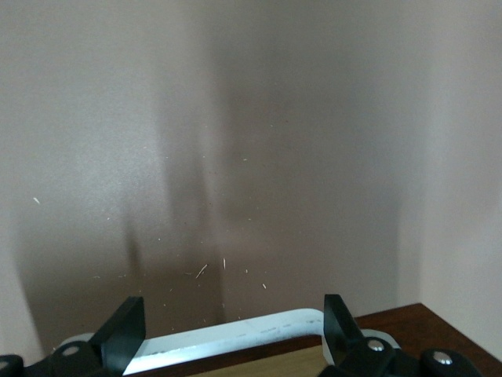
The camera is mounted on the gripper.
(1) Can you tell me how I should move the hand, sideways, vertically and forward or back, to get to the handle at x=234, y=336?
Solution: Right 0.0 inches, down 0.3 inches, back 0.6 inches
